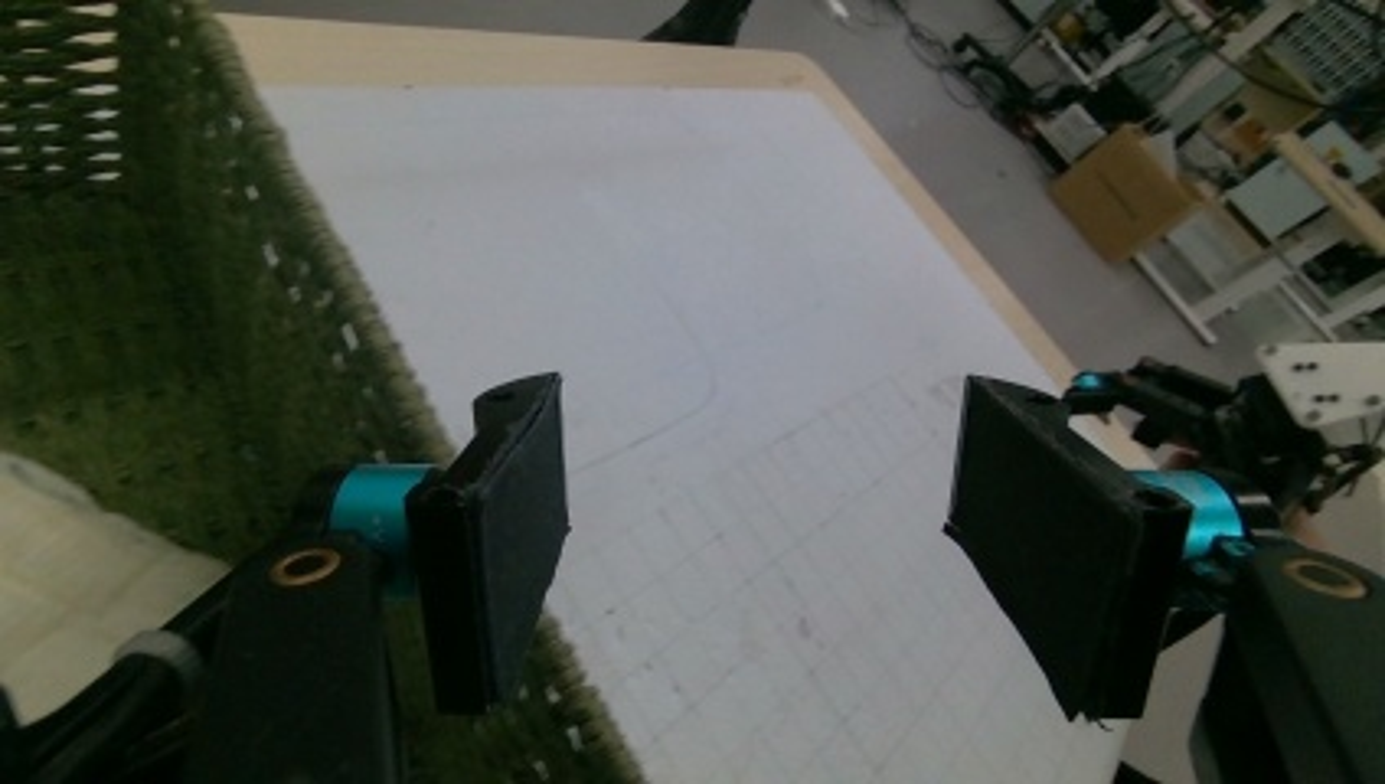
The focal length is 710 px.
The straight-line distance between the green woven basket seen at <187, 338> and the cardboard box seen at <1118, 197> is 328.6 cm.
